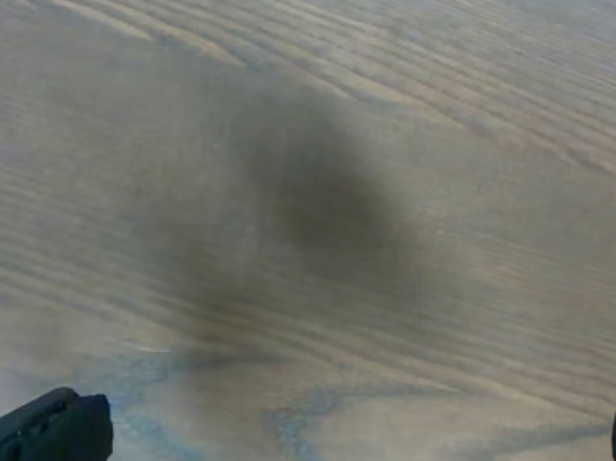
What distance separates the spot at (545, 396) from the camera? 0.330 meters
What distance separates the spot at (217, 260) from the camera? 0.330 meters
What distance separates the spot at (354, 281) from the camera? 0.338 meters
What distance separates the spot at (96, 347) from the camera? 0.304 meters
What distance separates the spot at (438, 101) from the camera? 0.397 meters
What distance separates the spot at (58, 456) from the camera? 0.092 meters
